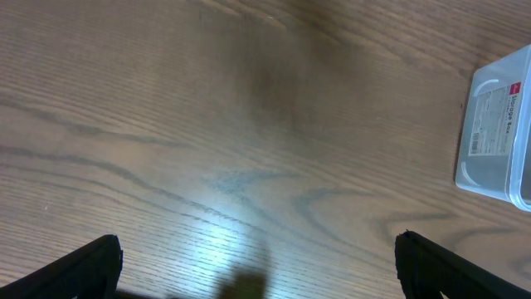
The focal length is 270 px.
<question>How far is it, along the gripper's heading, from the fingertips to the container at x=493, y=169, in inches? Use a full sentence.</question>
<answer>The approach-axis offset between the TCP and the container is 7 inches.</answer>
<question>Could you tell me how far to the left or right the container is from the fingers, in inches? Use a full sentence.</question>
<answer>Seen from the wrist camera, the container is offset from the fingertips by 9 inches right.</answer>
